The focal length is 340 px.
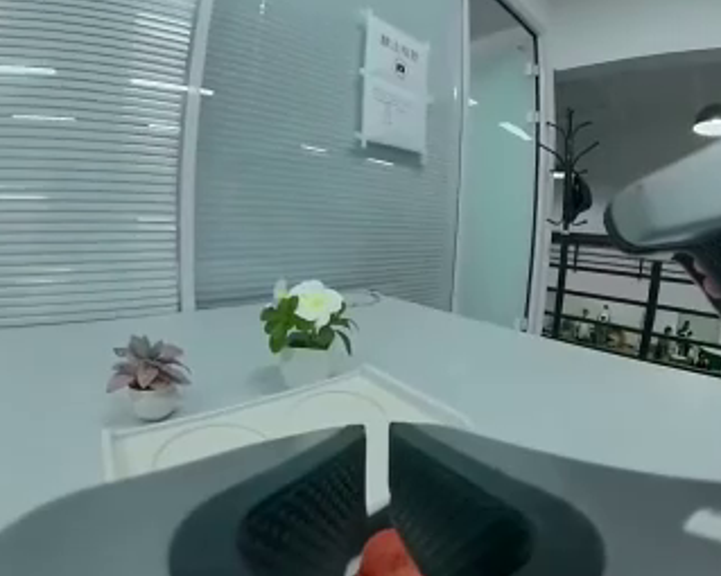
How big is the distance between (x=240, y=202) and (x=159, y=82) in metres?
0.359

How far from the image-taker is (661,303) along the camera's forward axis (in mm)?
1930

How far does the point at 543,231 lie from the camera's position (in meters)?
2.098

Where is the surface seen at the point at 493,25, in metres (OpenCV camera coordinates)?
(0.749, -1.496, 1.538)

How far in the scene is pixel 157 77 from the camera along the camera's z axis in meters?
0.654

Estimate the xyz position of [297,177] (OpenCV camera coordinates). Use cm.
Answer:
(-18.6, -32.0, 94.9)

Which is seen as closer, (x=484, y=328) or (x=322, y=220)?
(x=484, y=328)

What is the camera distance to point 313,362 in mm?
443

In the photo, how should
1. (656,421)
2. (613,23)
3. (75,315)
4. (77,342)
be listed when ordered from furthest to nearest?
(613,23) → (75,315) → (77,342) → (656,421)

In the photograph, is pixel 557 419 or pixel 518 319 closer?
pixel 557 419

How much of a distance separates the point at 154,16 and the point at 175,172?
39.3 cm

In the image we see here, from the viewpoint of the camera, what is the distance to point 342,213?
3.509 ft

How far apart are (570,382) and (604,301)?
221.2 centimetres

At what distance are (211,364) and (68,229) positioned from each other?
0.473 metres

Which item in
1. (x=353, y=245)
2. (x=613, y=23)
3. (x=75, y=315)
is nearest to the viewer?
(x=75, y=315)

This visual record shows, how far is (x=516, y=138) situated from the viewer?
6.019 ft

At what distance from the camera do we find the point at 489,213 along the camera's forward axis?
172.5 cm

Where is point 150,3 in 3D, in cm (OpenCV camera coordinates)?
(-51.7, -66.7, 58.8)

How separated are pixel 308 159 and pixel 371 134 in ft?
0.862

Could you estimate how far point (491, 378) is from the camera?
50.8 centimetres

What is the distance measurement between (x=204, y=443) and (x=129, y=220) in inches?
26.48

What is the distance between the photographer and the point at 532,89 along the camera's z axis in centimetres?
191.4
